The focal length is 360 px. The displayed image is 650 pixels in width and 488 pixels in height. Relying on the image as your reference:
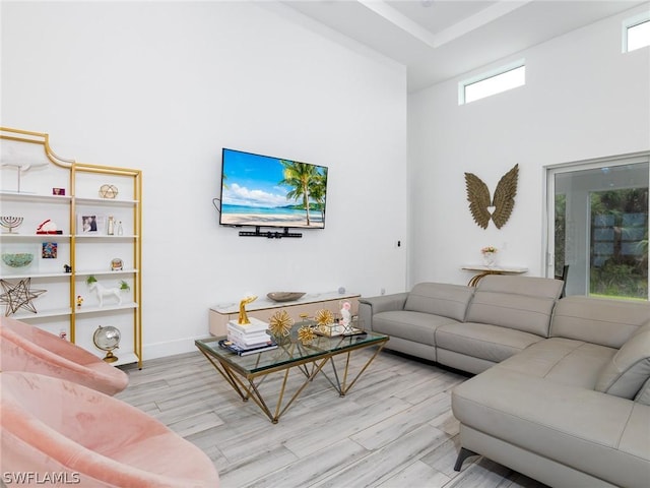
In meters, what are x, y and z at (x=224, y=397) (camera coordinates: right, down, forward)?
(-0.76, 1.16, 2.74)

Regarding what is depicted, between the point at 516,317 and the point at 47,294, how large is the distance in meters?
4.07

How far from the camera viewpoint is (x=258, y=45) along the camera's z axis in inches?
170

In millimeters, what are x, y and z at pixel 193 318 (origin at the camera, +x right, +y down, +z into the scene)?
(-1409, 800, 3848)

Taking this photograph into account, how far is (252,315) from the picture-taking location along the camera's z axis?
3.80 m

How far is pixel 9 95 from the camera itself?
2.89 meters

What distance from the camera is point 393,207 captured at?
589 cm

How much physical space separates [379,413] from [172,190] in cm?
288

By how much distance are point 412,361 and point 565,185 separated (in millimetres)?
3556

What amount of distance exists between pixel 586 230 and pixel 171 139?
5.34 meters

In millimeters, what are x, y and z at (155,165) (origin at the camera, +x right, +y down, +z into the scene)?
(-1698, -790, 3605)

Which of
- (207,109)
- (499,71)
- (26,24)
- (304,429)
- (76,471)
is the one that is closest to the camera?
(76,471)

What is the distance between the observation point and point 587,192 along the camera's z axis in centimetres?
488

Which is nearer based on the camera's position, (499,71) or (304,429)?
(304,429)

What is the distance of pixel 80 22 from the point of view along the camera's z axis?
319 cm

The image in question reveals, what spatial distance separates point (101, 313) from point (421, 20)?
5.46 m

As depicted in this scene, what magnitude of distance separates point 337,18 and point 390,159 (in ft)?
6.97

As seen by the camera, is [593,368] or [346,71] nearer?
[593,368]

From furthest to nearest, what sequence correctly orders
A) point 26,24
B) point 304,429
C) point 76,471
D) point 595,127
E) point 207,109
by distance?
point 595,127 > point 207,109 > point 26,24 > point 304,429 > point 76,471

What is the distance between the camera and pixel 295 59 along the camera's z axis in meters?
4.65

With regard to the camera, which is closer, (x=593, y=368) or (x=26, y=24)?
(x=593, y=368)

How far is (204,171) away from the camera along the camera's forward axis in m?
3.92

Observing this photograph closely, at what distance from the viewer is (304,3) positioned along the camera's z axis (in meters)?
4.50
